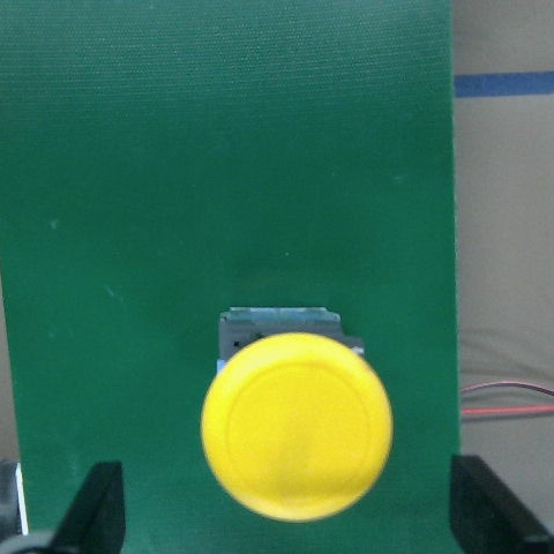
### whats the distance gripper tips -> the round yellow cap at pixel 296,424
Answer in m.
Around 0.035 meters

